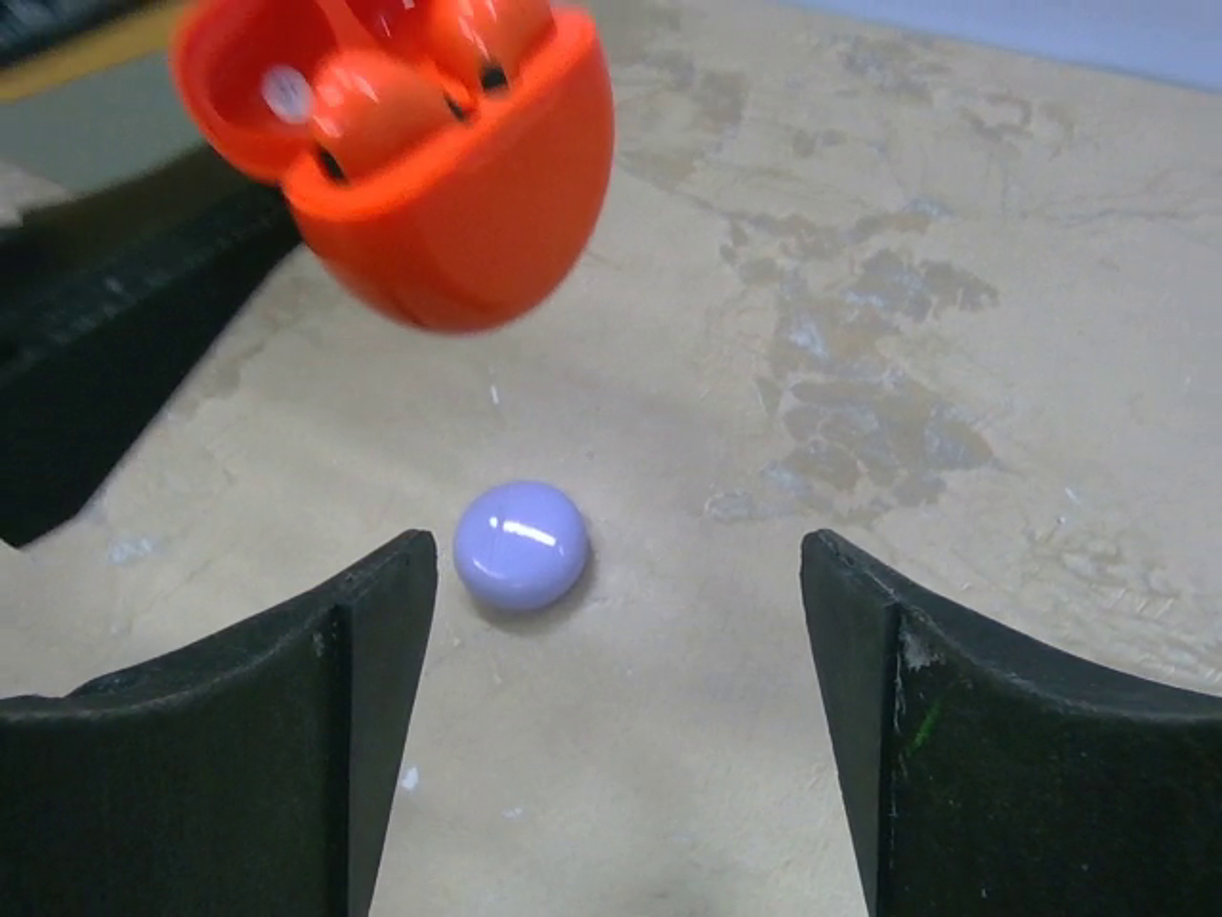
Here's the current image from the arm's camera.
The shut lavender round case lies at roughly 26.9 cm from the camera.
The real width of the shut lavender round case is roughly 4.9 cm.
